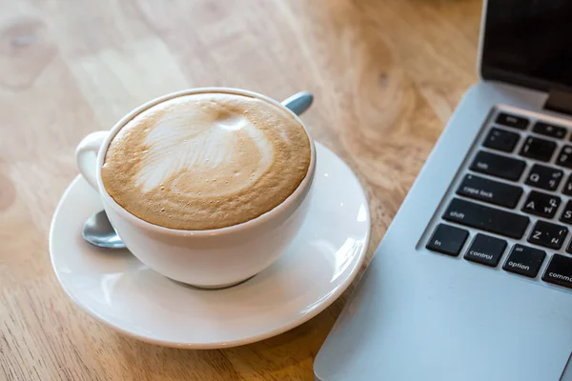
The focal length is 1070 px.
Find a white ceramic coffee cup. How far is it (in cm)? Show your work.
Position in the image: (199, 246)
Edges: (79, 170), (283, 248)
Span in the image = sqrt((283 - 79)^2 + (248 - 170)^2) = 218 px
Physical span: about 9.5 cm
Distance from the camera = focal length * physical span / span in the image = 1070 * 9.5 / 218 = 46.6 cm
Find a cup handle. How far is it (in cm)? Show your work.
Position in the image: (90, 156)
Edges: (88, 183), (93, 132)
Span in the image = sqrt((93 - 88)^2 + (183 - 132)^2) = 51 px
Physical span: about 2.4 cm
Distance from the camera = focal length * physical span / span in the image = 1070 * 2.4 / 51 = 50.4 cm
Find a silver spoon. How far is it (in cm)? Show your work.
Position in the image: (102, 223)
Edges: (87, 240), (312, 95)
Span in the image = sqrt((312 - 87)^2 + (240 - 95)^2) = 268 px
Physical span: about 13.0 cm
Distance from the camera = focal length * physical span / span in the image = 1070 * 13.0 / 268 = 51.9 cm
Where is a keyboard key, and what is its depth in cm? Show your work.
Position in the image: (486, 218)
Edges: (447, 209), (525, 228)
Span in the image = sqrt((525 - 447)^2 + (228 - 209)^2) = 80 px
Physical span: about 3.9 cm
Distance from the camera = focal length * physical span / span in the image = 1070 * 3.9 / 80 = 52.2 cm
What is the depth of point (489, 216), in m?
0.524
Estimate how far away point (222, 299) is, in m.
0.493
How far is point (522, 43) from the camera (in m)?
0.583
